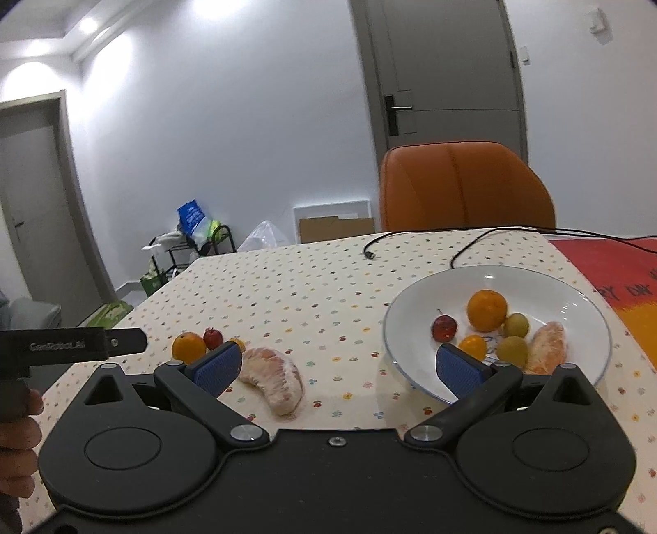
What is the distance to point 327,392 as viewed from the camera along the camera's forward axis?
24.5cm

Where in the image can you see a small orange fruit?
(473,346)

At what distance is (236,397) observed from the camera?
0.824 feet

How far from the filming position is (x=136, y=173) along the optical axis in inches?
74.91

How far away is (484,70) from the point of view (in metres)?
1.268

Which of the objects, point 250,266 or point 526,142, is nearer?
point 250,266

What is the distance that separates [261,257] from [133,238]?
7.412 ft

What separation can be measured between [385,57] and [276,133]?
765 millimetres

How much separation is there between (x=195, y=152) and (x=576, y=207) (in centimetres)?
217.3

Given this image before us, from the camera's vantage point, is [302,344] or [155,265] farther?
[155,265]

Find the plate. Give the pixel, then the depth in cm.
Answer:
[415, 304], 29.5 cm

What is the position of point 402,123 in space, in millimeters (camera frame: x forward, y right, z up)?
(1499, 349, 807)

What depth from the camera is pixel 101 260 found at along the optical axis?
213.5 centimetres

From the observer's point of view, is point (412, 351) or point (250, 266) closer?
point (412, 351)

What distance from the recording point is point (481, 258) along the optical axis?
0.418 metres

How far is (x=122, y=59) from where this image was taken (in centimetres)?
149.5

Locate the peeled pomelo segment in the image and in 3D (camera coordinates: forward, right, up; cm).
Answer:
(273, 380), at (24.7, -5.5, -9.3)

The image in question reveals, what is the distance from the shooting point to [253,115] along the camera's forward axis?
63.50 inches

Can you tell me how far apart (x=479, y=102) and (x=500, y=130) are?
19.2 cm

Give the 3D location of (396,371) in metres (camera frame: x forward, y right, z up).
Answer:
(0.254, 0.050, -0.086)
